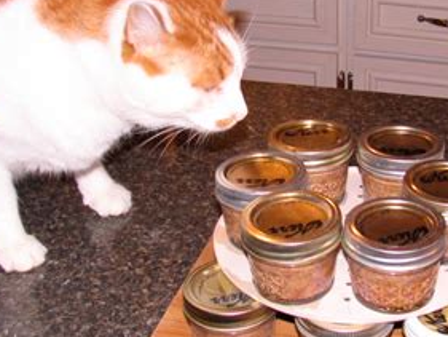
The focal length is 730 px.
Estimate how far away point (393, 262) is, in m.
0.69
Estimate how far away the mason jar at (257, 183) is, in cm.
81.2
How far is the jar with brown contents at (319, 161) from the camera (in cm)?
86.6
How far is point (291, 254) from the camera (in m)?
0.70
